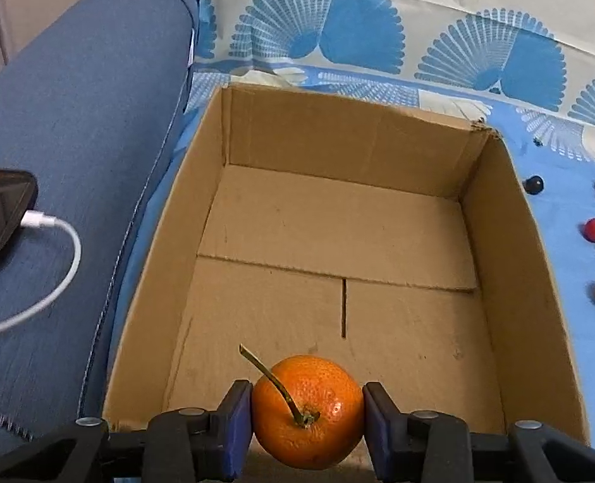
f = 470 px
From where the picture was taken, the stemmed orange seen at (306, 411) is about 125 millimetres away.
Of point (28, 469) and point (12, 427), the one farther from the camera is point (12, 427).
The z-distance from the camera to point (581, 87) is 694 millimetres.
